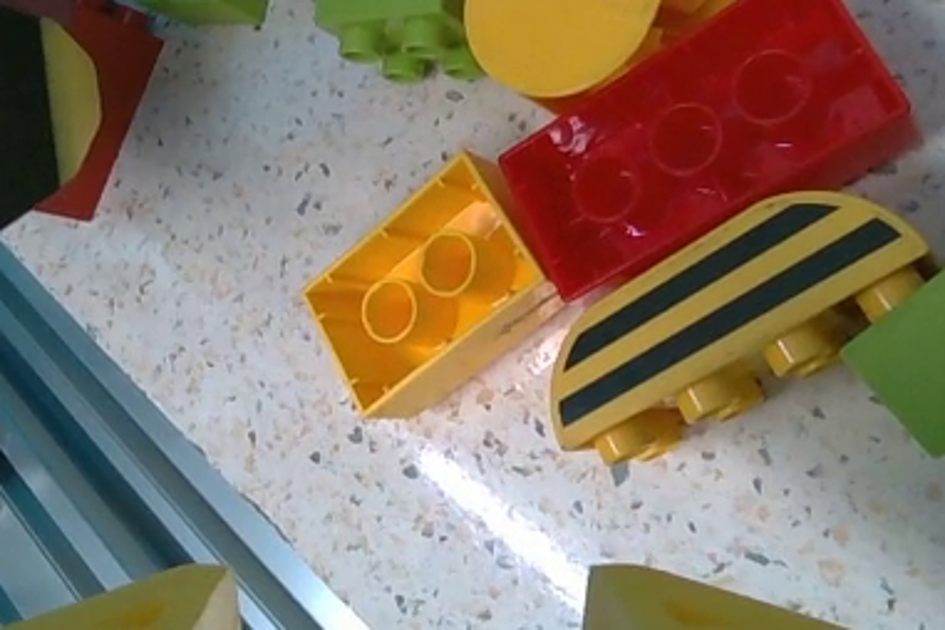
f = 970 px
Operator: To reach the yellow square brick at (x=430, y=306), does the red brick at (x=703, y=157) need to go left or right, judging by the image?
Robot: left
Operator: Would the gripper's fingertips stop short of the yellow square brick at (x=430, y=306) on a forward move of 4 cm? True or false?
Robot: true
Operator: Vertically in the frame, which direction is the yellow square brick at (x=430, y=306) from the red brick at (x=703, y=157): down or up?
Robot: down
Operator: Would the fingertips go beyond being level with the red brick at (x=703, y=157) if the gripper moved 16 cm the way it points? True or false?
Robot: true
